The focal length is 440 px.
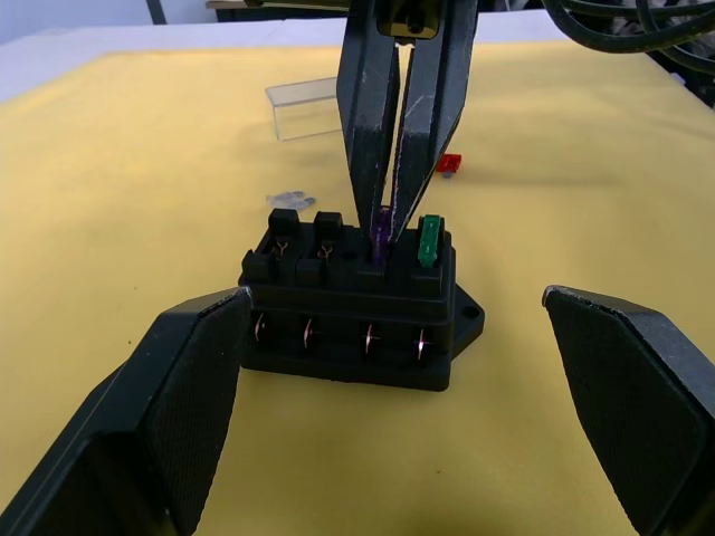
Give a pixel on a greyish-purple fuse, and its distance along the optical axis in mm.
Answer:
(381, 233), 125 mm

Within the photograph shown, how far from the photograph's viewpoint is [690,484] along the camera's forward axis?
5.8cm

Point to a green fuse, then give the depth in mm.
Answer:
(429, 240), 125 mm

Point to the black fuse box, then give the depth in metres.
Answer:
(359, 306), 0.123 metres

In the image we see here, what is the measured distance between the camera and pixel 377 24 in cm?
12.1

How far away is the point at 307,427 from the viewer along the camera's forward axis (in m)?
0.125

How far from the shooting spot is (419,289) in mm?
118

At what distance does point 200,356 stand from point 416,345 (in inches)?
2.62

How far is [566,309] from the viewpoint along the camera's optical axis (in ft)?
0.304

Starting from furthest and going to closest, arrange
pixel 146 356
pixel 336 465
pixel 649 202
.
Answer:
1. pixel 649 202
2. pixel 336 465
3. pixel 146 356

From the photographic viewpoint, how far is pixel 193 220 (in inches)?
8.10

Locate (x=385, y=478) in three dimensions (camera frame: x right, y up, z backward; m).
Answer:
(0.007, -0.054, -0.110)

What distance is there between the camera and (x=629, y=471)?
71 mm

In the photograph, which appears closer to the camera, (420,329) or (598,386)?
(598,386)

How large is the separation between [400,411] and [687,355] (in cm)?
7.7

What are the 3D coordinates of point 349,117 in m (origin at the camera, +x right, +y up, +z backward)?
(-0.002, 0.040, -0.118)

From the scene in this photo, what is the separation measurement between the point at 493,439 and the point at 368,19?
0.119m

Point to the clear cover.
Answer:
(304, 108)

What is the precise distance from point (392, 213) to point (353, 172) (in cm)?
1.5

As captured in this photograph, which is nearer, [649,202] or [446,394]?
[446,394]

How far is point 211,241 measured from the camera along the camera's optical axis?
19.1 centimetres
